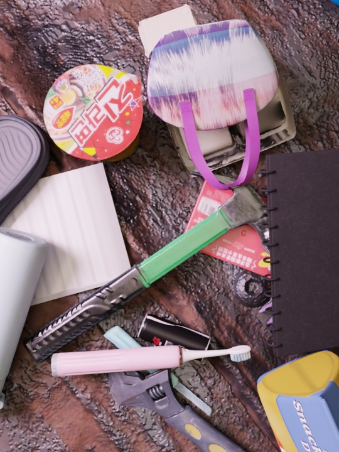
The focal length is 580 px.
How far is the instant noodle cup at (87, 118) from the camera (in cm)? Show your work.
Endpoints: (43, 111), (143, 111)
Physical size ≈ 11.2 cm
Size in pixels = 143 − 43 = 100 px
Distance = focal length × physical size / size in pixels = 580 × 11.2 / 100 = 65.0 cm
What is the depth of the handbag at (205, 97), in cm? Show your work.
Endpoints: (220, 21), (220, 189)
Physical size ≈ 17.8 cm
Size in pixels = 189 − 21 = 168 px
Distance = focal length × physical size / size in pixels = 580 × 17.8 / 168 = 61.5 cm
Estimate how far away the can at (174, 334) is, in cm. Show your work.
Endpoints: (141, 324), (207, 349)
Physical size ≈ 8.4 cm
Size in pixels = √((207 − 141)² + (349 − 324)²) = 71 px
Distance = focal length × physical size / size in pixels = 580 × 8.4 / 71 = 68.6 cm
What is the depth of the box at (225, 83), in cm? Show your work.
Endpoints: (181, 6), (241, 160)
Physical size ≈ 19.5 cm
Size in pixels = √((241 − 181)² + (160 − 6)²) = 165 px
Distance = focal length × physical size / size in pixels = 580 × 19.5 / 165 = 68.5 cm
